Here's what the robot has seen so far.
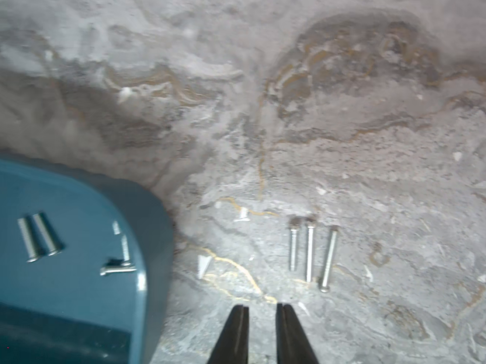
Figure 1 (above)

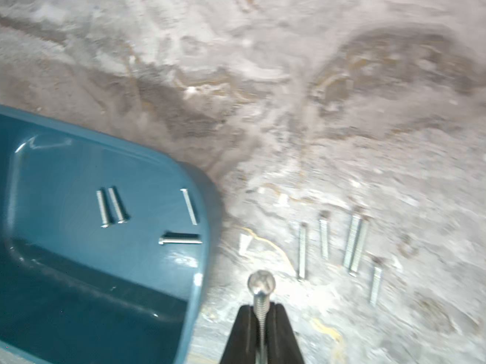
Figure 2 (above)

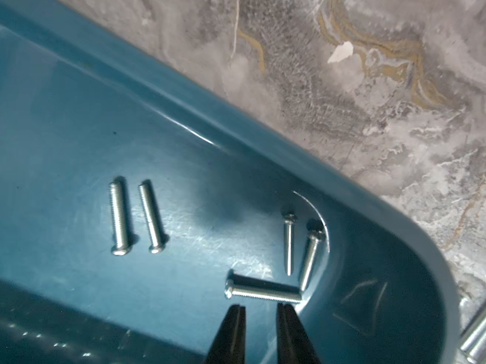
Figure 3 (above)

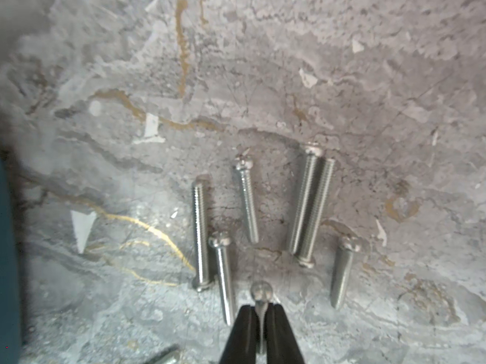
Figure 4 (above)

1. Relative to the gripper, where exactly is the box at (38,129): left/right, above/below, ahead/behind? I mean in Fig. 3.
left: 10.2 centimetres, up: 5.6 centimetres, forward: 4.4 centimetres
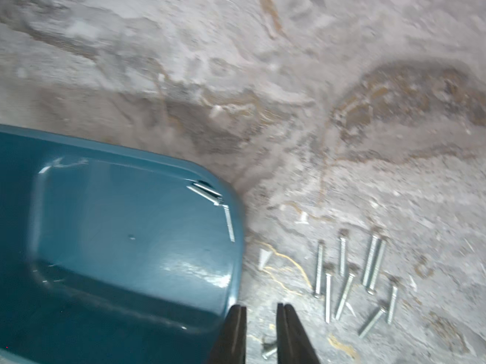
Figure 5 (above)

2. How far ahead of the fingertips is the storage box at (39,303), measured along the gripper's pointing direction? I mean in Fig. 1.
about 7.4 centimetres
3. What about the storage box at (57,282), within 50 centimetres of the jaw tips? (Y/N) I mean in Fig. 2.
Y
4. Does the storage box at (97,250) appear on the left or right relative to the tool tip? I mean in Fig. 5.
left
